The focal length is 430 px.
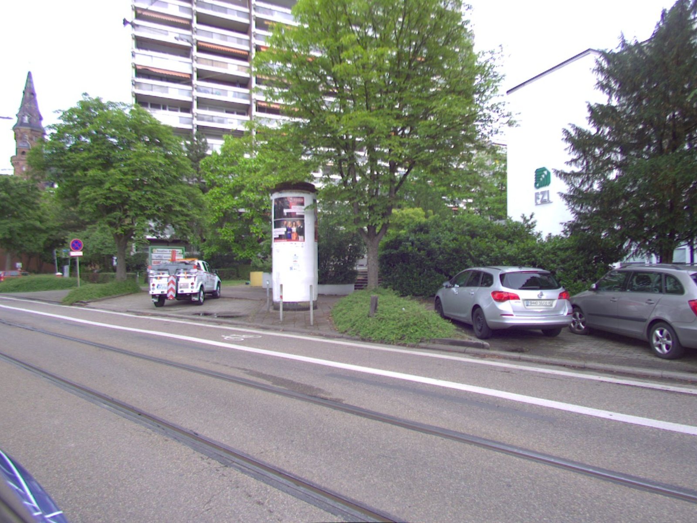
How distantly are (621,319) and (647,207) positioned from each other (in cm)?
510

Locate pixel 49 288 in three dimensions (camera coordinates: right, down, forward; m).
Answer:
(-21.02, 1.82, 31.34)

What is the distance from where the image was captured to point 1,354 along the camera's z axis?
830cm

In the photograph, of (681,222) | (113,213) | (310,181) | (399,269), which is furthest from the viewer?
(113,213)

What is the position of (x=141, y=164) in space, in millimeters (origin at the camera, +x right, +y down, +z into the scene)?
(-10917, -4990, 23294)

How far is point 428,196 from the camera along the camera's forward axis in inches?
1597

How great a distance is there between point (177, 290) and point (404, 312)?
1081cm

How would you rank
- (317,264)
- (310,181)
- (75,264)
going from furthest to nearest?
(75,264)
(310,181)
(317,264)

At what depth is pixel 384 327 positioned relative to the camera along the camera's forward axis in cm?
941

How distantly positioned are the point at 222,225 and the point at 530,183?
24.0 meters

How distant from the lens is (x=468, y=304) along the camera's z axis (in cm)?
945

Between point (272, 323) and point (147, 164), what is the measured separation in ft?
48.8

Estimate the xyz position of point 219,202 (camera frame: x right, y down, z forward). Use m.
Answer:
(-10.20, -4.54, 34.70)

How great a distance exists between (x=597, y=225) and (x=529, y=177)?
13.4 meters

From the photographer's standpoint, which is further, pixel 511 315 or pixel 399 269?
pixel 399 269

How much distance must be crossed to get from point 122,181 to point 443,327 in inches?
803

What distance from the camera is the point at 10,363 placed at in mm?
7386

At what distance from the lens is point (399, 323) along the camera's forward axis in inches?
370

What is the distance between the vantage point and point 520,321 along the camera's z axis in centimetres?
809

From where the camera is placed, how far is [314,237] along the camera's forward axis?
14.8 metres

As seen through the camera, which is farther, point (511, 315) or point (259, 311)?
point (259, 311)

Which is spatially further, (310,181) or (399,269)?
(399,269)

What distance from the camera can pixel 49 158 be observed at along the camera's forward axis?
22.2 meters
